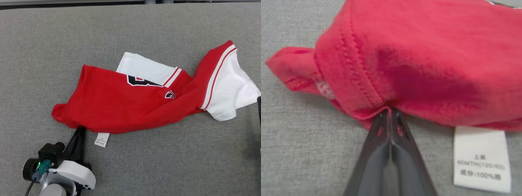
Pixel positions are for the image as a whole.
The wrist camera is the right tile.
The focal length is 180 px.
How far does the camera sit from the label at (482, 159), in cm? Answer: around 9.2 centimeters
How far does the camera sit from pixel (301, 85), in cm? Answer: around 8.8 centimeters
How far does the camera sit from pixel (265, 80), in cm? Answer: around 10.6 centimeters
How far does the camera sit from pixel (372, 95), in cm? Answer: around 8.5 centimeters
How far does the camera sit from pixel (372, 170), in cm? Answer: around 6.4 centimeters
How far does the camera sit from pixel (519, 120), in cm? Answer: around 10.4 centimeters
